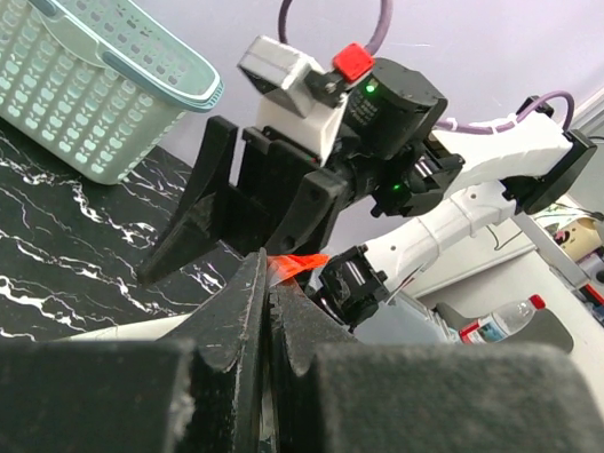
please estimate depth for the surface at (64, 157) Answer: 511 mm
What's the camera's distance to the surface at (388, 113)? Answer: 312 mm
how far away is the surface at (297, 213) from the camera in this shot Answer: 267 mm
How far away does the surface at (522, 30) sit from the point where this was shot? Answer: 734 mm
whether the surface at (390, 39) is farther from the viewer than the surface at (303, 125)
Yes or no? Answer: yes
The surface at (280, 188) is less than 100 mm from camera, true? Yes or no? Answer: no
